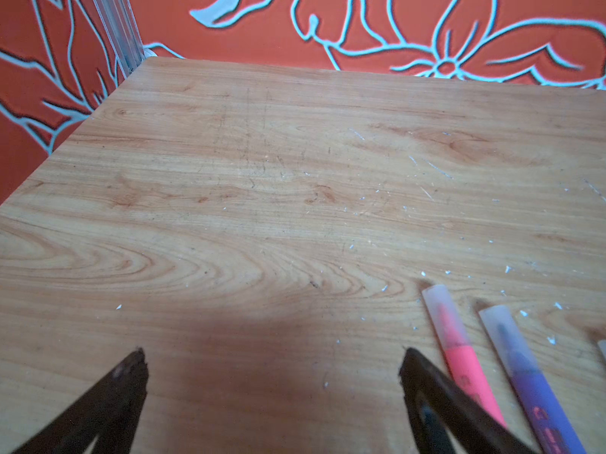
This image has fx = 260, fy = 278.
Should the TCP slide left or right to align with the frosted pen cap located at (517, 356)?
right

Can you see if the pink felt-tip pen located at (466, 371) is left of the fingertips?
no

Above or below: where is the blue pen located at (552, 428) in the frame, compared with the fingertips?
below

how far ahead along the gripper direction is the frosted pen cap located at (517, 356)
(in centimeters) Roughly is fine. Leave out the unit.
4

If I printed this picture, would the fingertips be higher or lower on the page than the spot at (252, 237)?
lower

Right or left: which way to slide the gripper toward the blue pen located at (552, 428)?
right

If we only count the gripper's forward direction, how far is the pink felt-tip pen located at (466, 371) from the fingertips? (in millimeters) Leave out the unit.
29

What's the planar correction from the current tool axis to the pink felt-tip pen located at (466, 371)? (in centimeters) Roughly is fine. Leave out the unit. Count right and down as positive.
(11, 5)

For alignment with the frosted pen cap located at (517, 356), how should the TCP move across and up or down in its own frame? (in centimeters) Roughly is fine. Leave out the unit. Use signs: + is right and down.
(15, 5)

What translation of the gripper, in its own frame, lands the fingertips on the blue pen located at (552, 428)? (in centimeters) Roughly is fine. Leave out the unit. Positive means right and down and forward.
(14, 6, 1)

